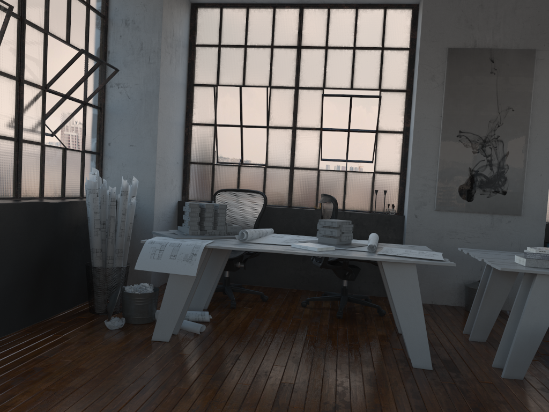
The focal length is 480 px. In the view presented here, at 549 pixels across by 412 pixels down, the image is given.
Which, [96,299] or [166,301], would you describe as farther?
[96,299]

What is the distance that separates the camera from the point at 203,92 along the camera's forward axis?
217 inches

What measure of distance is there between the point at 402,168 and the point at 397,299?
2486 mm

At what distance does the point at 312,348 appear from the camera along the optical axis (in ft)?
10.9

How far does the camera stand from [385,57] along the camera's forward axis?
17.1 feet

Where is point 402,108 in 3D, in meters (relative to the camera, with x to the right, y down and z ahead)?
(1.41, -1.22, 5.21)

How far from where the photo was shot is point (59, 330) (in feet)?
11.1

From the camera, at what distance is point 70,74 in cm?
397

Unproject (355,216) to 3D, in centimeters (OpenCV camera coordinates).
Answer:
(88, -2, 519)

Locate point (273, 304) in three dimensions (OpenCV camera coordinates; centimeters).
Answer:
(-1, 81, 454)

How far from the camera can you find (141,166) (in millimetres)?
4773

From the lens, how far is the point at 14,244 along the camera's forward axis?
3.23 metres

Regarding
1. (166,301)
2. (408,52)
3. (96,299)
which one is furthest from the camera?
(408,52)

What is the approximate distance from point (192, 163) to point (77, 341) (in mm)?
2826

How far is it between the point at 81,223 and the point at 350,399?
8.90ft

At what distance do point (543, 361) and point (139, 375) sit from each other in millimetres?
2739

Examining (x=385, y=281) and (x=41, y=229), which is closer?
(x=41, y=229)

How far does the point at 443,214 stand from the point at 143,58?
341 centimetres

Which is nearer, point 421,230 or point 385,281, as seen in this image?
point 385,281

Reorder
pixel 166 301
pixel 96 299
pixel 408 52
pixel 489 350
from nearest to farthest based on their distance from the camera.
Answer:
pixel 166 301 < pixel 489 350 < pixel 96 299 < pixel 408 52

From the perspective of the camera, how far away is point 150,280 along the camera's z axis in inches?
190

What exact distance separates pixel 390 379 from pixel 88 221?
2.59 meters

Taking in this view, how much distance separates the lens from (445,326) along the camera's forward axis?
411 cm
